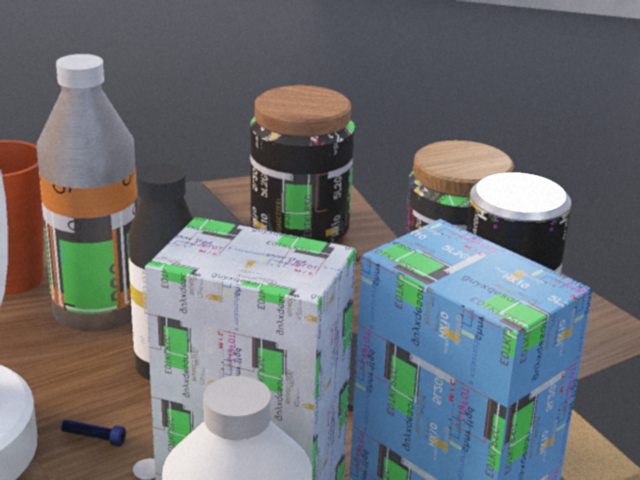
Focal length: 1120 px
> hey which is further back, the coin at pixel (x=144, y=469) or the jar at pixel (x=301, y=163)
the jar
> Between the jar at pixel (x=301, y=163) and the coin at pixel (x=144, y=469), what's the distance, in centimeters?
29.8 cm
> the depth at the bolt at pixel (x=96, y=431), in centimeters?
68.4 cm
> Check: the bottle at pixel (x=87, y=200) nearer than 60 cm to camera? Return a boolean.
false
> Which one's further back, point (x=387, y=153) or point (x=458, y=474)?
point (x=387, y=153)
> If I'm looking through this camera, how far away is point (x=152, y=390), in centimeters?
58.6 cm
> What distance is point (x=331, y=142) from the camera at, in centimeters?
87.0 cm
> Checking: how far is point (x=187, y=172) from my camera right now, in centimeters?
278.4 cm
